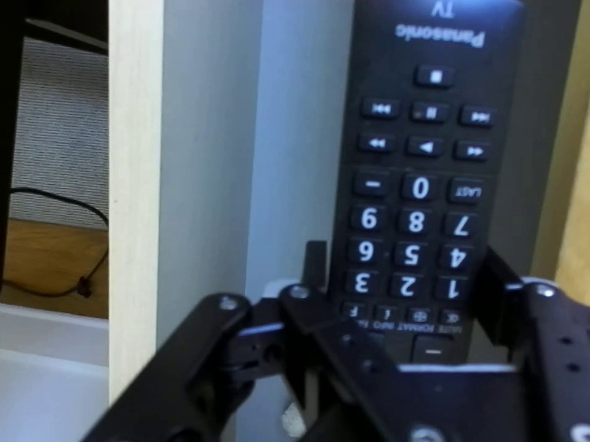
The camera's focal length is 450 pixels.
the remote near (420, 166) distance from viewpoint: 136mm.
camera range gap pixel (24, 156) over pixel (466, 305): 1001mm.
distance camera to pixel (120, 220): 227mm.
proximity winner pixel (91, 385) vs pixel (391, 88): Pixel (391, 88).
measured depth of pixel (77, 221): 1146mm.
